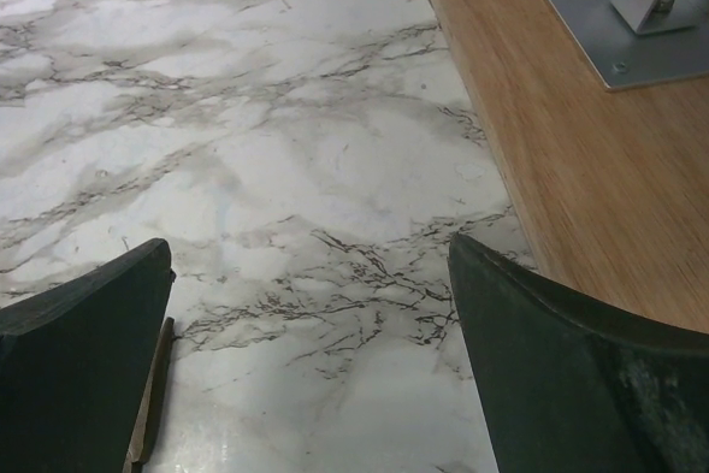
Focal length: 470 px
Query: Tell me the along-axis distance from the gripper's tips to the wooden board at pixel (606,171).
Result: 6.7 centimetres.
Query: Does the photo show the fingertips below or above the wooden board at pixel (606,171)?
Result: Below.
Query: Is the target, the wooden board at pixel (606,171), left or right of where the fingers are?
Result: Right.
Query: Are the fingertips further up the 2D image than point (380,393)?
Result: Yes.
